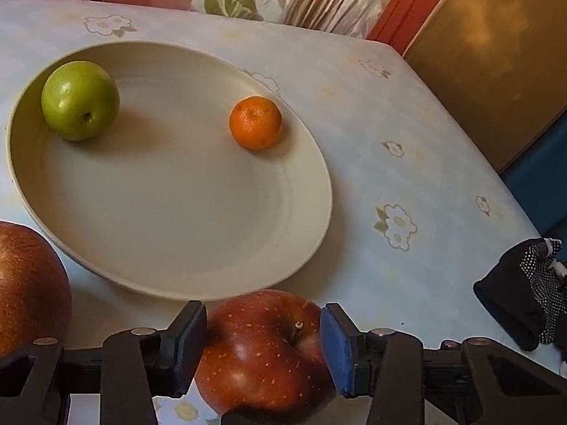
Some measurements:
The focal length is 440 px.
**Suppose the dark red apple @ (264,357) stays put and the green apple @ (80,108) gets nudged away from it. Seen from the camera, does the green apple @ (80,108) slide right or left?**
Left

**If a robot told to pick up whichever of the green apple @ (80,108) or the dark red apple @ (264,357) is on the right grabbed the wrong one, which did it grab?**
The green apple

